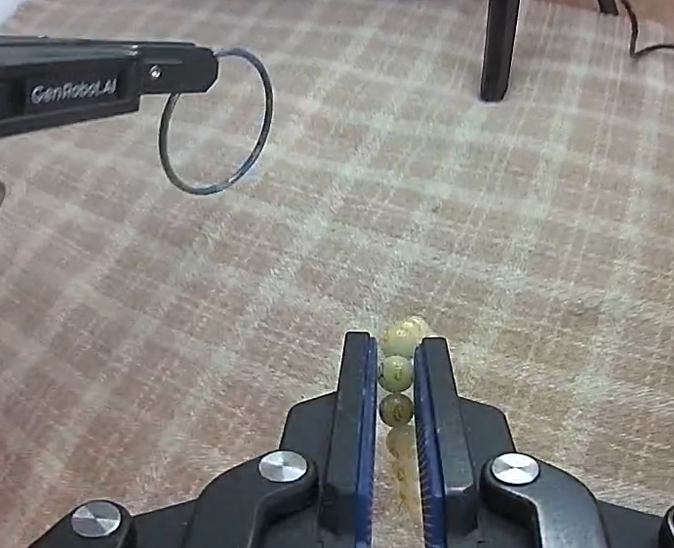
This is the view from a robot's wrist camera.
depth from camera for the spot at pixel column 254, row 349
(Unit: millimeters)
approx. 249mm
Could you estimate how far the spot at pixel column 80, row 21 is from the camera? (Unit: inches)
approx. 18.3in
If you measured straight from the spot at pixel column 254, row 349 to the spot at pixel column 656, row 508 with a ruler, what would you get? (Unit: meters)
approx. 0.169m
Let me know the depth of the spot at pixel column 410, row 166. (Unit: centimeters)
approx. 29.8cm
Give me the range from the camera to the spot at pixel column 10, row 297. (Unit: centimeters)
approx. 28.6cm
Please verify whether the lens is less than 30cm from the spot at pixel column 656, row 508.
yes
